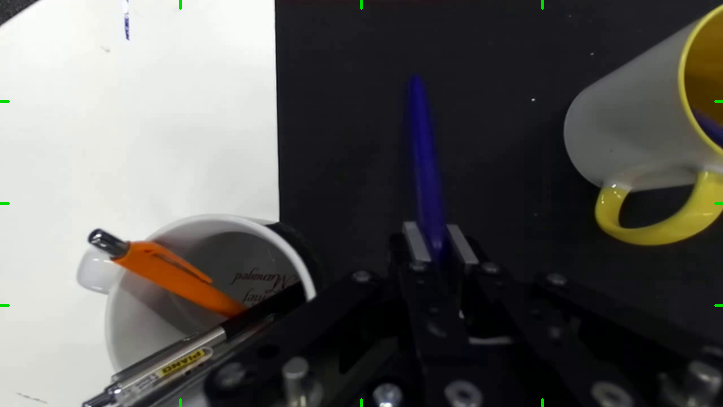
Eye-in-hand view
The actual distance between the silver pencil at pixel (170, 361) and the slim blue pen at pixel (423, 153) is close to 144 millimetres.
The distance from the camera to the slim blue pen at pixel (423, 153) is 188 millimetres.
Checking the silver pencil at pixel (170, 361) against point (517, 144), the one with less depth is the silver pencil at pixel (170, 361).
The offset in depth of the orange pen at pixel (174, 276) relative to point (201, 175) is -97 millimetres.
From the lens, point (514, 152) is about 268 millimetres away.
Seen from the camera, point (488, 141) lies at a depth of 268 millimetres.
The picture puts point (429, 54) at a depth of 272 millimetres.
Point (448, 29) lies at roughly 274 millimetres from the camera.
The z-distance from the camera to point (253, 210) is 262 millimetres.
